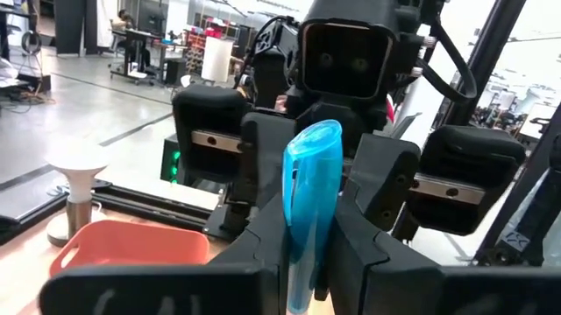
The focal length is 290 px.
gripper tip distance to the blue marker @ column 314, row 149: 4.6cm.
